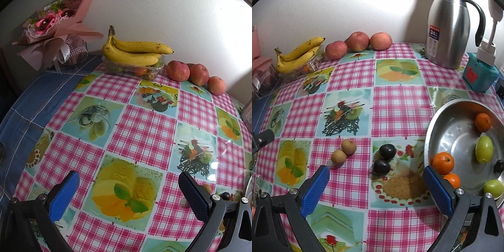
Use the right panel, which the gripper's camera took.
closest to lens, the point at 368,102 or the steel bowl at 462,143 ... The steel bowl at 462,143.
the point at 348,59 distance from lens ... 34.2 centimeters.
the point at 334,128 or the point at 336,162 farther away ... The point at 334,128.
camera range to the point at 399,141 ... 20.0 centimeters.
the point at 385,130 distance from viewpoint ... 21.2 centimeters.
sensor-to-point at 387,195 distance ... 16.2 centimeters.
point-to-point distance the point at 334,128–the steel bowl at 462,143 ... 25.1 centimeters.
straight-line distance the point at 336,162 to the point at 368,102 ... 13.5 centimeters.
